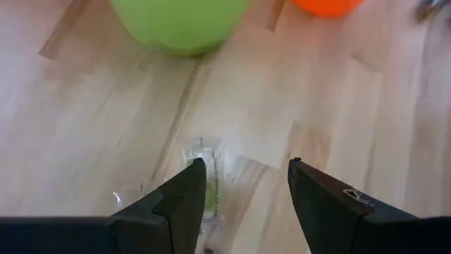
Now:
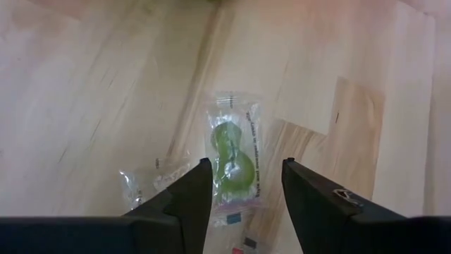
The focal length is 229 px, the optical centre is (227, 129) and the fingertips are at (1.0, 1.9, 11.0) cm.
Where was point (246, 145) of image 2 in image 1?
[210, 176]
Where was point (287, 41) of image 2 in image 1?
[252, 93]
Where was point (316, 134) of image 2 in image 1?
[270, 168]
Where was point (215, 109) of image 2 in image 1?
[189, 147]
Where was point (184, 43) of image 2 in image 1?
[169, 94]
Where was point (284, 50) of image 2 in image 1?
[249, 100]
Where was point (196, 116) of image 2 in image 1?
[174, 153]
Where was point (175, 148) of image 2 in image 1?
[157, 175]
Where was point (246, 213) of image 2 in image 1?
[207, 228]
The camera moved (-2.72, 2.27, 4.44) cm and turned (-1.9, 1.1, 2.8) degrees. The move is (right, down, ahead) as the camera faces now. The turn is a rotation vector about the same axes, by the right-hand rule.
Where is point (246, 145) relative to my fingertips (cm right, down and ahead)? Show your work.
In image 1: (210, 176)
Lens distortion: small
Without the rotation = (210, 176) rotated by (1.9, -1.1, -2.8) degrees = (208, 169)
Parallax in x = 208 − 246 = -38 px
Pixels from centre = 208 − 227 = -19 px
Depth = (focal length × move right − pixels from centre × move ahead) ÷ parallax = (229 × (-2.72) − (-19) × 4.44) ÷ (-38) = (-622.88 − (-84.36)) ÷ (-38) = -538.52 ÷ (-38) = 14.2 cm
Right of the camera = (x − centre x) × depth ÷ focal length = (246 − 227) × 14.2 ÷ 229 = 1.2 cm
Down from the camera = (y − centre y) × depth ÷ focal length = (145 − 129) × 14.2 ÷ 229 = 1.0 cm
From the fingertips = (right, down, depth) − fingertips = (1.2, 1.0, 14.2) − (1.0, 1.9, 11.0) = (0.2, -0.9, 3.2) cm
Between the fingers? no
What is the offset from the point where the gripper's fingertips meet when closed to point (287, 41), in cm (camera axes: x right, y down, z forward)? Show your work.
In image 1: (252, 93)
Lens distortion: small
Without the rotation = (252, 93) rotated by (1.9, -1.1, -2.8) degrees = (246, 84)
Parallax in y = 84 − 41 = 43 px
Pixels from centre = 84 − 129 = -45 px
Depth = (focal length × move down − pixels from centre × move ahead) ÷ parallax = (229 × 2.27 − (-45) × 4.44) ÷ 43 = (519.83 − (-199.8)) ÷ 43 = 719.63 ÷ 43 = 16.7 cm
Right of the camera = (x − centre x) × depth ÷ focal length = (287 − 227) × 16.7 ÷ 229 = 4.4 cm
Down from the camera = (y − centre y) × depth ÷ focal length = (41 − 129) × 16.7 ÷ 229 = -6.4 cm
From the fingertips = (right, down, depth) − fingertips = (4.4, -6.4, 16.7) − (1.0, 1.9, 11.0) = (3.4, -8.3, 5.7) cm
Between the fingers? no
